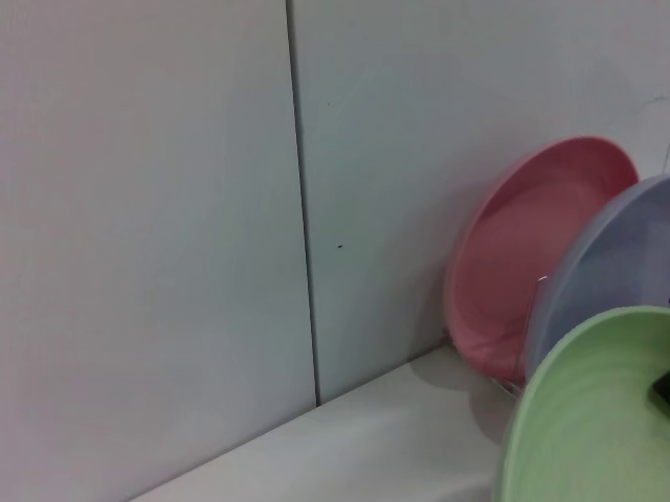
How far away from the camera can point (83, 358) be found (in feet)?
1.210

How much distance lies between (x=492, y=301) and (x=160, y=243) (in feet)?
0.858

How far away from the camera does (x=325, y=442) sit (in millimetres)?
468

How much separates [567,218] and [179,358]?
12.33 inches

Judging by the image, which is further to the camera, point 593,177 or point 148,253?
point 593,177

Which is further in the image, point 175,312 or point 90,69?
point 175,312

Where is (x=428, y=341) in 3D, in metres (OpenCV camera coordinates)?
(0.086, 0.075, 0.543)

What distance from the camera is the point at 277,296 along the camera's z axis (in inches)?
16.95

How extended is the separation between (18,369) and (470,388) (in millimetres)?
324

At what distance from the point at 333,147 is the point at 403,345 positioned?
0.200m

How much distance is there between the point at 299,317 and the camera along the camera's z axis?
1.476 ft

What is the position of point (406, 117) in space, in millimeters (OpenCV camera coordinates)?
(52, -91, 425)

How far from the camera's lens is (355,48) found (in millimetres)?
379

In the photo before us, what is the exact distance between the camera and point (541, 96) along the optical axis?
49.3cm

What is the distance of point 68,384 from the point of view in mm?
371

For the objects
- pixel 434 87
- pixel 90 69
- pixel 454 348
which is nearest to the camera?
pixel 90 69

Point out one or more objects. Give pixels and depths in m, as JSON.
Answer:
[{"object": "pink plate", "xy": [530, 256], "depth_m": 0.502}, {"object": "lavender plate", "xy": [607, 260], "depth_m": 0.431}]

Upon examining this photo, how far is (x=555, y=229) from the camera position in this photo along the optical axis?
1.652 feet
